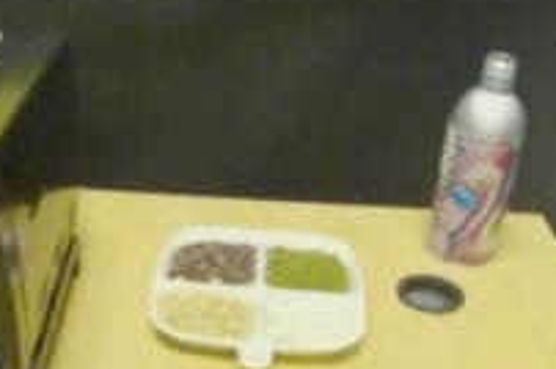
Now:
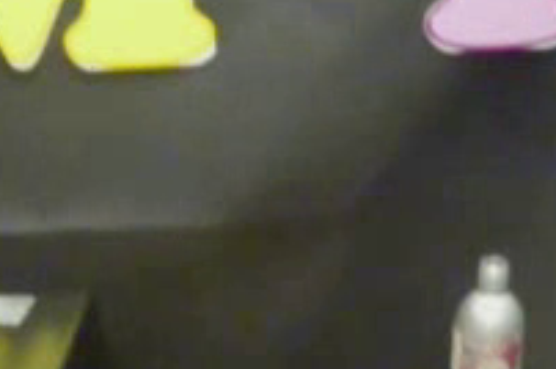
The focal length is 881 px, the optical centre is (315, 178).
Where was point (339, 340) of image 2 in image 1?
[325, 129]
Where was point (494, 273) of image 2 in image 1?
[498, 71]
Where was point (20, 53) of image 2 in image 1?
out of view
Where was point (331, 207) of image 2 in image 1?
out of view
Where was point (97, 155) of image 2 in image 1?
out of view
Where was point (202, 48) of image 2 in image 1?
out of view
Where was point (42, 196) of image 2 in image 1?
out of view
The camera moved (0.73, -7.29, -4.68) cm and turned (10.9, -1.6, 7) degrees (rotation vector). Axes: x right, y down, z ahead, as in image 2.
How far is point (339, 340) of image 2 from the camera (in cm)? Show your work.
Match in image 1: (325, 129)
Lens distortion: too large to triangulate
Depth by eye ≈ 89.8 cm
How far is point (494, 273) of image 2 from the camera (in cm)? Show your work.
Match in image 1: (498, 71)
Lens distortion: too large to triangulate
Depth by eye ≈ 73.1 cm
